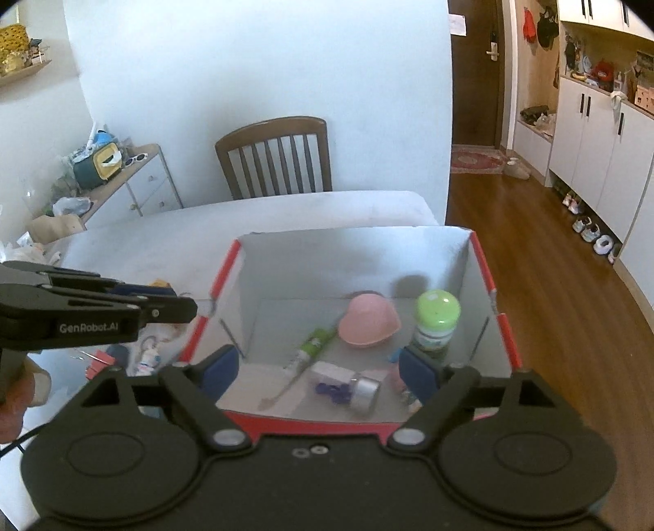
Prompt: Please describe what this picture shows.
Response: A black gripper is positioned in front of an open box holding several small items on a white table, with a chair, white cabinets and a door in the background.

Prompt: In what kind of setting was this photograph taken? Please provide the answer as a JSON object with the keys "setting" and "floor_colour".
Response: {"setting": "indoor room in a home", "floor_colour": "brown"}

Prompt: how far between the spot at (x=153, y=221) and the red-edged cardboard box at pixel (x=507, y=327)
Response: 0.757 m

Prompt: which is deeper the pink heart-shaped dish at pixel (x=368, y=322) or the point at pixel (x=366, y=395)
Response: the pink heart-shaped dish

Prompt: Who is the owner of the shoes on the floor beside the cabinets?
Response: The owner of the shoes cannot be determined from the photograph.

